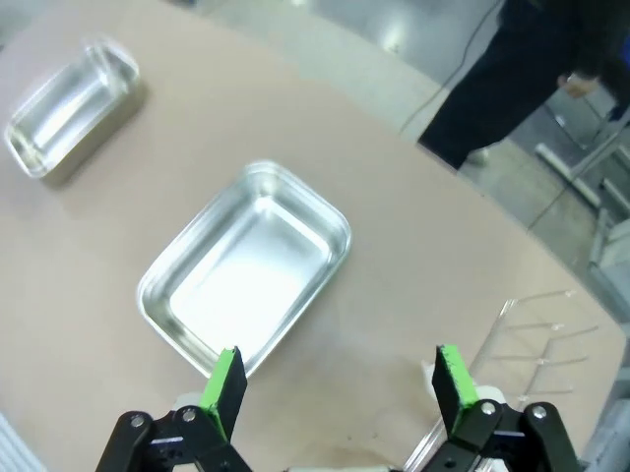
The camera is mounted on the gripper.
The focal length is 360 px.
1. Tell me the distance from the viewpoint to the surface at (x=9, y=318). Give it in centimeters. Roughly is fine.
About 32 cm.
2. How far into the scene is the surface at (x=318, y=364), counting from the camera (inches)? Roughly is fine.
About 14 in.
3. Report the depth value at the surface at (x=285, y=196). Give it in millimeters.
About 360 mm.
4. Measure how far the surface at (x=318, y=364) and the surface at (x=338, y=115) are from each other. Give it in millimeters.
About 291 mm.
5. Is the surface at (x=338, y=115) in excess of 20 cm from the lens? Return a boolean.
True
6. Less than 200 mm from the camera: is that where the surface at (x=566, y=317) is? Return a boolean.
False
